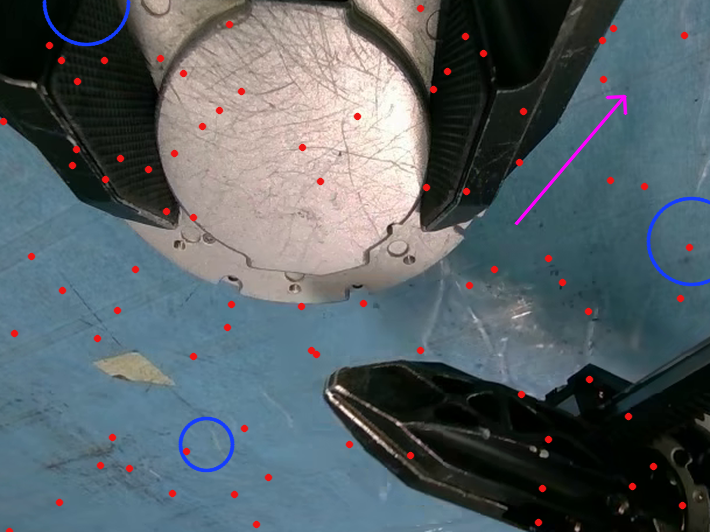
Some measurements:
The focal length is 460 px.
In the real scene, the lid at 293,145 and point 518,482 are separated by 9.0 centimeters, point to point.
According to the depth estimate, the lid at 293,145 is 8.8 centimeters from the camera.
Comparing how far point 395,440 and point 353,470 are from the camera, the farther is point 353,470.
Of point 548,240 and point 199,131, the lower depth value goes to point 199,131.
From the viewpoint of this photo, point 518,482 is 10.6 centimeters away.
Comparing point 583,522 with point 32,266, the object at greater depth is point 32,266.
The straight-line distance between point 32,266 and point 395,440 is 15.4 centimeters.
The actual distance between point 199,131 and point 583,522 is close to 12.2 centimeters.
